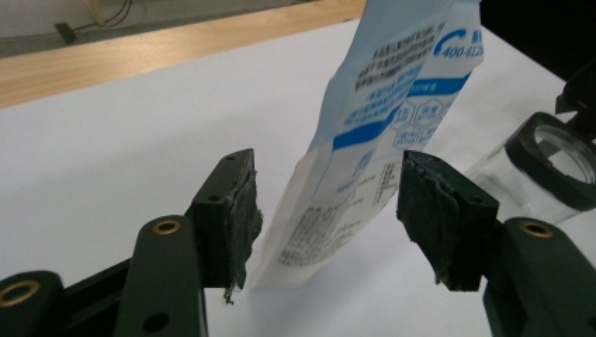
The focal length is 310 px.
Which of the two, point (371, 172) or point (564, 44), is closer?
point (371, 172)

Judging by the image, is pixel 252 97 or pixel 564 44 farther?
pixel 564 44

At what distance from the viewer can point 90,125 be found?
245 mm

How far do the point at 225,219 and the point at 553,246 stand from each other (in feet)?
0.235

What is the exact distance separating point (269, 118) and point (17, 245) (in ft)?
0.669

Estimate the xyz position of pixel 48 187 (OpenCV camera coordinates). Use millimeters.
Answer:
(-172, 13, 209)

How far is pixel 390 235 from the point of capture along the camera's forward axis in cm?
25.0

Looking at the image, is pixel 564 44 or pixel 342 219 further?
pixel 564 44

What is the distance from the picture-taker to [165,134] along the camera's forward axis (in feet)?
0.842

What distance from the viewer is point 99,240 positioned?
7.74 inches

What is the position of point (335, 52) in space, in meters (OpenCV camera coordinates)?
(0.047, -0.148, 0.389)

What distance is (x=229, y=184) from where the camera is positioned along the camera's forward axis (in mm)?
82

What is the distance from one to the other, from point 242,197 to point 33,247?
18.4cm

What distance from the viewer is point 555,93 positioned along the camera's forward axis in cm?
46.6

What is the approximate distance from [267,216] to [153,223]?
0.539 feet

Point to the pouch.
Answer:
(380, 120)

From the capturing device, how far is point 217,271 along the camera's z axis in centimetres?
7.7

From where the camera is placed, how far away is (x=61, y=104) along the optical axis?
0.250 meters
